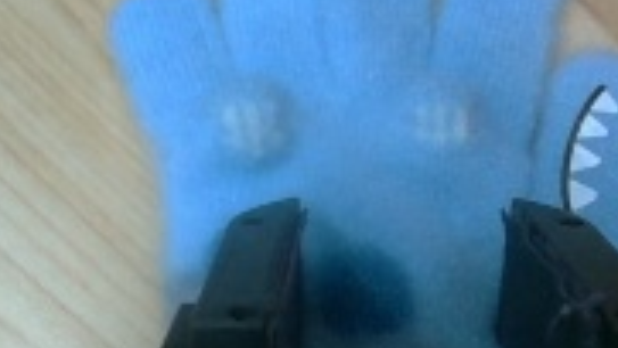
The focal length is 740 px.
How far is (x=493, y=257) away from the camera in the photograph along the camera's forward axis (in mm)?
95

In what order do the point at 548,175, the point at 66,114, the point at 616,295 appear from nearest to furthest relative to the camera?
1. the point at 616,295
2. the point at 548,175
3. the point at 66,114

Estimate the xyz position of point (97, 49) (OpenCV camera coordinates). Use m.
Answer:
(-0.037, -0.022, 0.133)

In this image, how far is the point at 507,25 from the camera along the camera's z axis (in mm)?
120

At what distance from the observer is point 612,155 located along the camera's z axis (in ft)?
0.38

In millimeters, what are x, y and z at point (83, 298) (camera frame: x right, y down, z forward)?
(-35, 20, 117)

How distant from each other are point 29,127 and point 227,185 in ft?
0.14

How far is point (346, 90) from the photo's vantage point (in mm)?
120

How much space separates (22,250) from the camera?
0.395ft

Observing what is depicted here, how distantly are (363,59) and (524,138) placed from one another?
0.03 meters

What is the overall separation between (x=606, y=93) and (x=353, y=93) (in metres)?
0.04

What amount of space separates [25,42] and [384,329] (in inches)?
3.32

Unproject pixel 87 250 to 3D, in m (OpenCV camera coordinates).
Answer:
(-0.036, 0.013, 0.120)

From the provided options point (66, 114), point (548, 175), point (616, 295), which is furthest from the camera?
point (66, 114)

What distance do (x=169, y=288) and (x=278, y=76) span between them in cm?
3.8

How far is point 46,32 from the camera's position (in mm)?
135

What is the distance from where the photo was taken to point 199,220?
114mm

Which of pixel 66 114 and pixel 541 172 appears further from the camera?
pixel 66 114

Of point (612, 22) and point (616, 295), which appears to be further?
point (612, 22)

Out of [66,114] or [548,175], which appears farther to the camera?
[66,114]

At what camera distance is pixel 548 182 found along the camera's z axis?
10.7 centimetres

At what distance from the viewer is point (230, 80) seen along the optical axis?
4.81 inches
